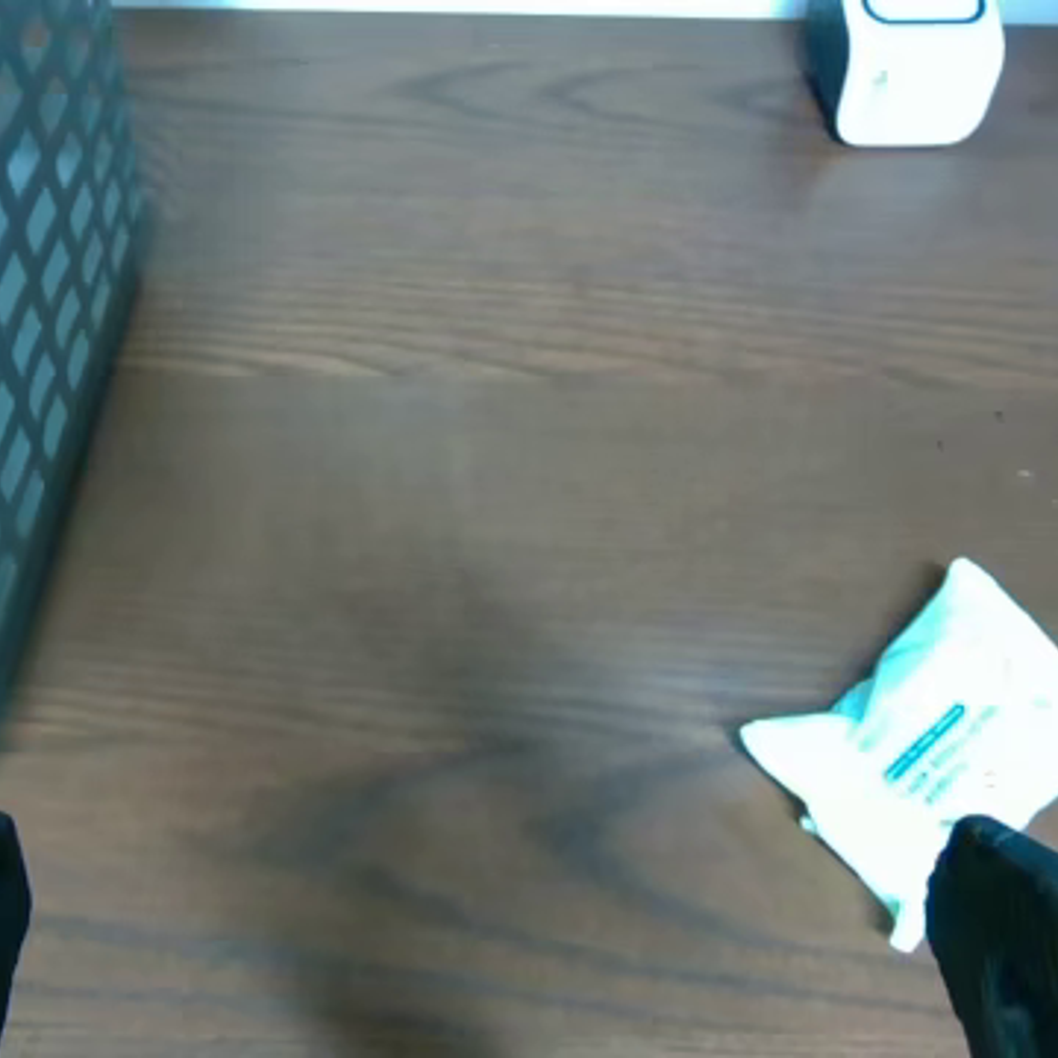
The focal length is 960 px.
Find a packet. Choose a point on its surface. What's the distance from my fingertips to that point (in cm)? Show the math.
Where the fingertips would meet: pixel (463, 868), depth ≈ 9.5 cm
Packet: pixel (977, 724), depth ≈ 32.8 cm
Ahead = object depth − fingertip depth = 32.8 − 9.5 = 23.3 cm
Right of the fingertips ≈ 17.5 cm
Down from the fingertips ≈ 3.3 cm
Total distance = √(ahead² + right² + down²) = √(23.3² + 17.5² + 3.3²) = 29.3 cm
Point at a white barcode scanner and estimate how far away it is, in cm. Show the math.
Position in the image: (906, 57)
Edge pixels: (809, 73), (1000, 73)
Size in the image = 1000 − 809 = 191 px
True size ≈ 10.6 cm
Depth = focal length × true size / size in the image = 960 × 10.6 / 191 = 53.3 cm
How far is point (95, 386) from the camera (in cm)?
40.9
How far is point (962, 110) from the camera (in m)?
0.542
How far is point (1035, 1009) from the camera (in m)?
0.080
